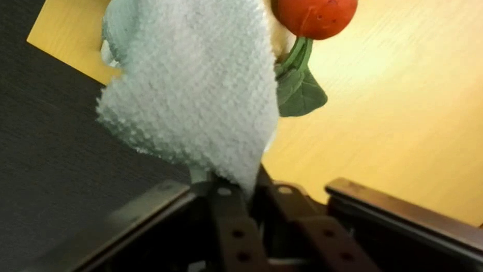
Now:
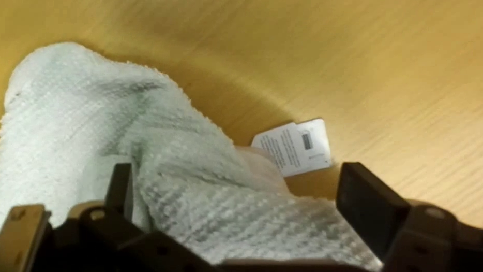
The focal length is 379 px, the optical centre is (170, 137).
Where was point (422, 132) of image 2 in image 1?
out of view
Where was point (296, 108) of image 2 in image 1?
out of view
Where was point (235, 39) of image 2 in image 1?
out of view
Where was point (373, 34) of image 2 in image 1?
out of view
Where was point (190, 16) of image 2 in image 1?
out of view
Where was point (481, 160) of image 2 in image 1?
out of view
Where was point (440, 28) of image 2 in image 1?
out of view
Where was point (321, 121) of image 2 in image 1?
out of view
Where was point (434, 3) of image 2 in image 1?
out of view
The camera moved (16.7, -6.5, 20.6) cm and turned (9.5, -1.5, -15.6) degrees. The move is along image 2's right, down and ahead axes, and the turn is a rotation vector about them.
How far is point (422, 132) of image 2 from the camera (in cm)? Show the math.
Match in image 1: out of view, so can't triangulate
Estimated depth ≈ 23.2 cm
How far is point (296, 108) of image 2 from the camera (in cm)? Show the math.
Match in image 1: out of view, so can't triangulate
Estimated depth ≈ 23.4 cm
